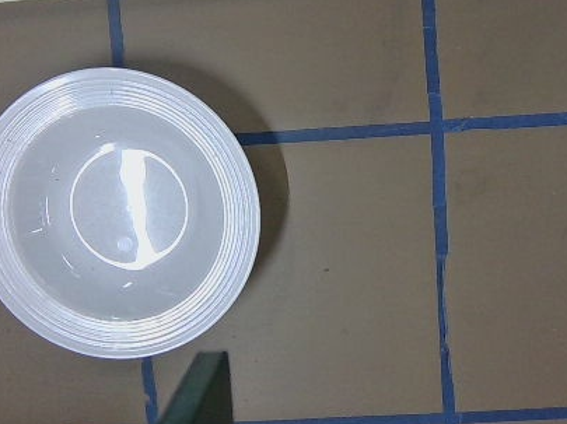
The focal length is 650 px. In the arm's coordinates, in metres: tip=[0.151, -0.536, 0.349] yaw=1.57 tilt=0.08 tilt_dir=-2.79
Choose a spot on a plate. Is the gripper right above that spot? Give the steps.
Plate: pixel (114, 196)
Going straight down, the gripper lands at: (407, 185)
Error right in the picture ≈ -0.232 m
Error up in the picture ≈ -0.004 m
Picture right, in the arm's axes = (cos(yaw), sin(yaw)) = (cos(1.57), sin(1.57)) = (0.001, 1.000)
Picture up, in the arm's axes = (-sin(yaw), cos(yaw)) = (-1.000, 0.001)
Move = error right × picture right + error up × picture up = -0.232 × (0.001, 1.000) + (-0.004) × (-1.000, 0.001) = (0.004, -0.232) m
New position = tip + move = (0.151, -0.536) + (0.004, -0.232) = (0.155, -0.768) m
Length of the move = √(0.004² + (-0.232)²) = 0.232 m
Lined up (within 0.02 m)? 0.232 ≥ 0.02, so no
